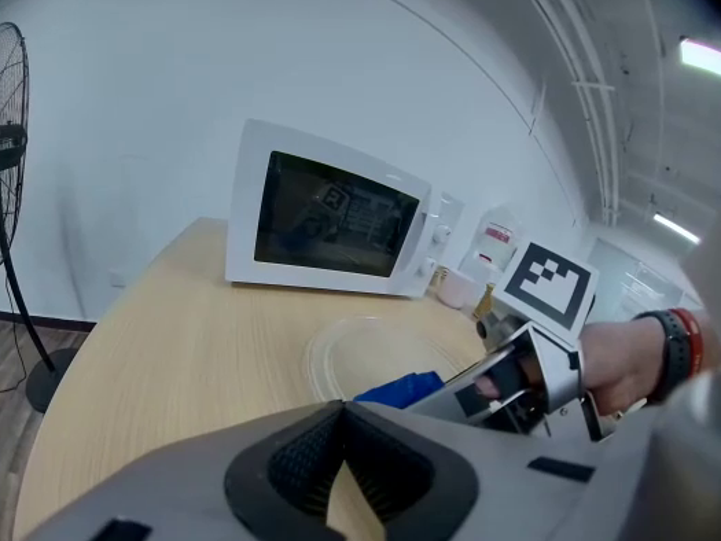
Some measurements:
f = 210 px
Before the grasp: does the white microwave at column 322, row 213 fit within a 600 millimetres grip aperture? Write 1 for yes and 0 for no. 1
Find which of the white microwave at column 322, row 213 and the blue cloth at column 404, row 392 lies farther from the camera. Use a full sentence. Between the white microwave at column 322, row 213 and the blue cloth at column 404, row 392, the one lying at greater depth is the white microwave.
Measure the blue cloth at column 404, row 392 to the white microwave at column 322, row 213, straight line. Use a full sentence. The segment joining the blue cloth at column 404, row 392 and the white microwave at column 322, row 213 has a length of 28.0 centimetres.
